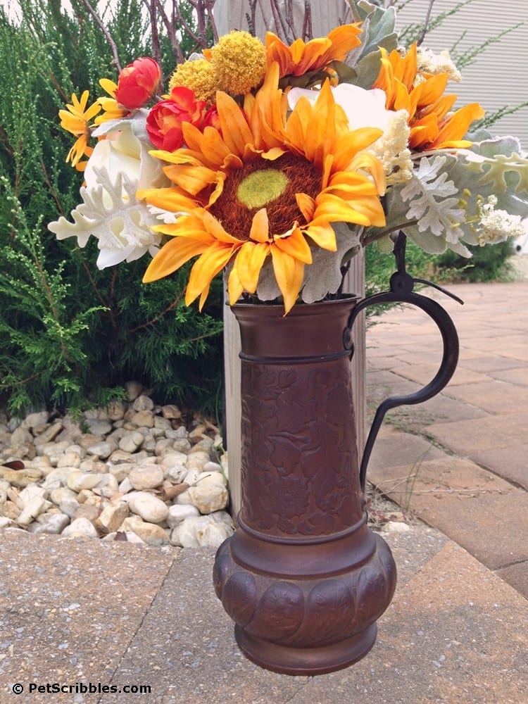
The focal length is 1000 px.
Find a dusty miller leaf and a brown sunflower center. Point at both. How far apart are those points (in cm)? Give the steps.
Dusty miller leaf: at (434, 199), depth ≈ 61.5 cm
Brown sunflower center: at (266, 194), depth ≈ 62.2 cm
Gap in the image plane ≈ 10.3 cm
Depth gap = 62.2 - 61.5 = 0.7 cm
Total distance = √(gap in the image plane² + depth gap²) = √(10.3² + 0.7²) = 10.3 cm
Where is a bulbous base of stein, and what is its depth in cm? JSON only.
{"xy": [305, 599], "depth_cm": 68.7}
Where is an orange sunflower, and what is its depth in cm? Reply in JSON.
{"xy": [264, 191], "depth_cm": 62.4}
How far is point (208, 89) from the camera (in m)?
0.630
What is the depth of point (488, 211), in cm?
62.4
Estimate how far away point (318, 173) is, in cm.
62.1
